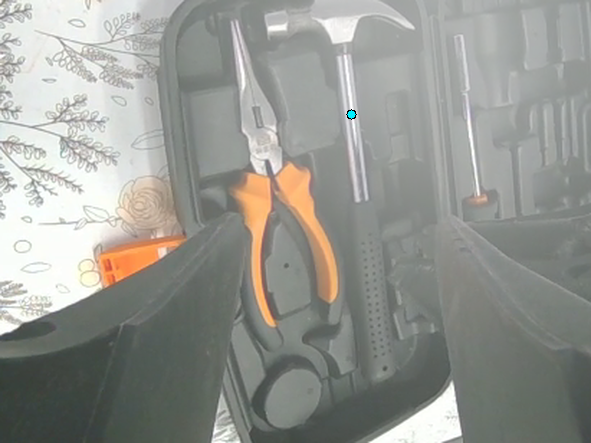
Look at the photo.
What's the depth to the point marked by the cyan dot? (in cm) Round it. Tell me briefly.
28 cm, roughly.

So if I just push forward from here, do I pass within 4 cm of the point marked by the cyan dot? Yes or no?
no

